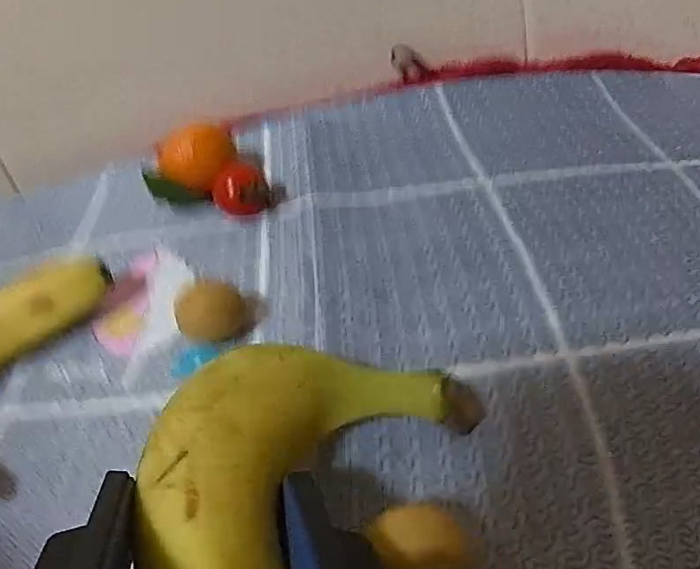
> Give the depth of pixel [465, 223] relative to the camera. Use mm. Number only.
226
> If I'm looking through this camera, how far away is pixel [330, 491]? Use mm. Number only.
143
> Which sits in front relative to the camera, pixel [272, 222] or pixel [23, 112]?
pixel [272, 222]
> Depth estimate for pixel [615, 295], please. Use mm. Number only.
184
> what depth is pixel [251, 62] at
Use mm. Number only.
336
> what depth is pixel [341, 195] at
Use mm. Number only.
254
